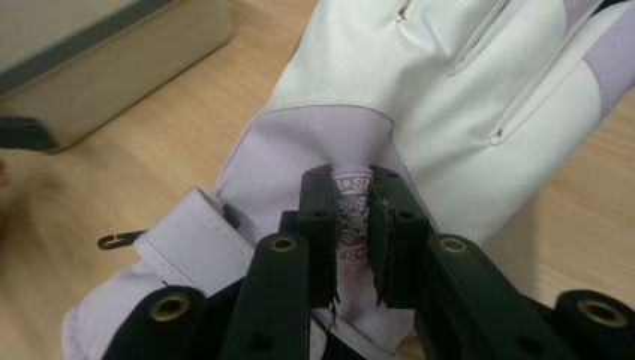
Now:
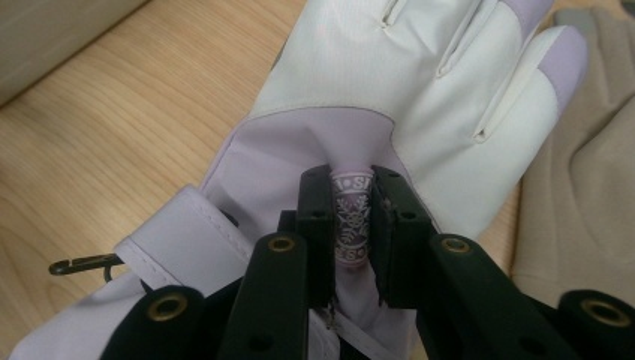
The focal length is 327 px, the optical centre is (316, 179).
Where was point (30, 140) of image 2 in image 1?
[85, 167]
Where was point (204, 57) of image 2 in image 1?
[206, 114]
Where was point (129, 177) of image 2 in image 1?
[147, 192]
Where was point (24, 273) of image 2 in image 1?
[72, 252]
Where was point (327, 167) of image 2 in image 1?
moved
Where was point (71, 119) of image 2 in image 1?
[113, 154]
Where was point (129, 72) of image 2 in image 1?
[155, 124]
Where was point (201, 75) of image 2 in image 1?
[203, 126]
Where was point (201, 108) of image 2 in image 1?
[200, 147]
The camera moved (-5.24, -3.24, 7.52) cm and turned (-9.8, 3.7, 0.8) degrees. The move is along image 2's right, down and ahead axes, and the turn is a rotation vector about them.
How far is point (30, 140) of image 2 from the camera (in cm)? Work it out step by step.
Same point in image 1: (85, 167)
Lens distortion: small
Without the rotation = (85, 167) rotated by (9.8, -3.7, -0.8) degrees = (46, 112)
Shift in y = 112 − 140 = -28 px
Pixels from centre = 112 − 179 = -67 px
Depth = (focal length × move down − pixels from centre × move ahead) ÷ shift = (327 × (-3.24) − (-67) × 7.52) ÷ (-28) = (-1059.48 − (-503.84)) ÷ (-28) = -555.64 ÷ (-28) = 19.8 cm
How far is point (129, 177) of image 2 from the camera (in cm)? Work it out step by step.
Same point in image 1: (147, 192)
Lens distortion: small
Without the rotation = (147, 192) rotated by (9.8, -3.7, -0.8) degrees = (118, 138)
Shift in y = 138 − 177 = -39 px
Pixels from centre = 138 − 179 = -41 px
Depth = (focal length × move down − pixels from centre × move ahead) ÷ shift = (327 × (-3.24) − (-41) × 7.52) ÷ (-39) = (-1059.48 − (-308.32)) ÷ (-39) = -751.16 ÷ (-39) = 19.3 cm
